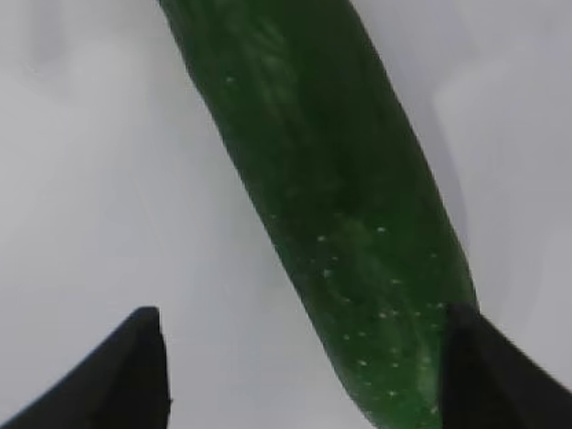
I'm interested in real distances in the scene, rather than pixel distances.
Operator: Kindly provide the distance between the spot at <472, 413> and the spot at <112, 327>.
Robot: 9.8 cm
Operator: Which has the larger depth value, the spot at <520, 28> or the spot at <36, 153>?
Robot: The spot at <520, 28>
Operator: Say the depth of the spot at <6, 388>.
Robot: 16.3 cm
